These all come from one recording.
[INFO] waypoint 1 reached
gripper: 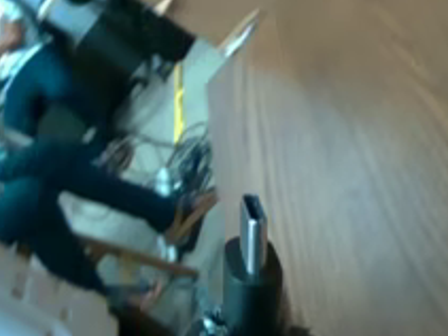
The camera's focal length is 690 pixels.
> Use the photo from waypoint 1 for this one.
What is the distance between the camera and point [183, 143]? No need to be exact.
3.1m
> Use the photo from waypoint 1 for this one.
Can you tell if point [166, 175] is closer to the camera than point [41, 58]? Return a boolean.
true
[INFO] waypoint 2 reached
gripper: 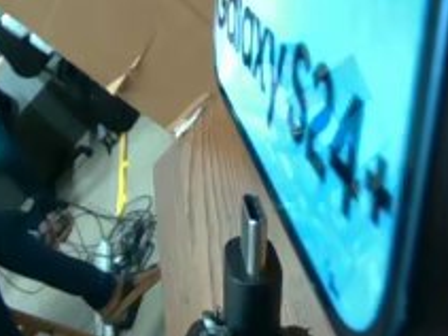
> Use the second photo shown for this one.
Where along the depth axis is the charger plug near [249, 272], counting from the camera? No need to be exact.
0.1m
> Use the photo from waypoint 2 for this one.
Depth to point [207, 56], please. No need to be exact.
0.9m
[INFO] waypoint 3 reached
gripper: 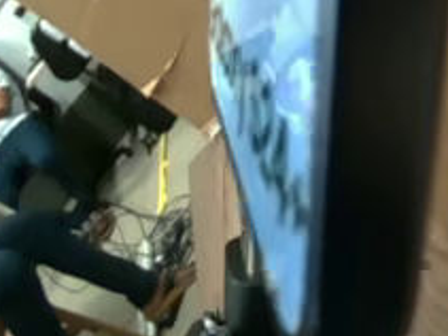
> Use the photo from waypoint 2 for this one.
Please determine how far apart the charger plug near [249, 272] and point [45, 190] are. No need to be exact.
3.6m
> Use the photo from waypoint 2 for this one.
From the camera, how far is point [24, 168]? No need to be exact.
3.5m
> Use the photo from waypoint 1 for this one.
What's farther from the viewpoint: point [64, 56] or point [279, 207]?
point [64, 56]
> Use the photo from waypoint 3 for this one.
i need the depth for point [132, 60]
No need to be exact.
0.9m
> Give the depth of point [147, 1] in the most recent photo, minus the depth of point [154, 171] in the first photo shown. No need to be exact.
-2.3m
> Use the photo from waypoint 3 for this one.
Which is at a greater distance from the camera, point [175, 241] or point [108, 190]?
point [108, 190]
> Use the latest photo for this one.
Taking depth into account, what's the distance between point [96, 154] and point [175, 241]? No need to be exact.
1.0m
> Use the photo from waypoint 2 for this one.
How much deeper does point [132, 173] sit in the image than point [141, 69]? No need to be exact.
2.4m
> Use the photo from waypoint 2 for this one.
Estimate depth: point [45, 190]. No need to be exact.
3.6m
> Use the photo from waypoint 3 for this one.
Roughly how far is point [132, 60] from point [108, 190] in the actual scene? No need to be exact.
3.0m
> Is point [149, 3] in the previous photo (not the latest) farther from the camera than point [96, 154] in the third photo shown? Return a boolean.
false
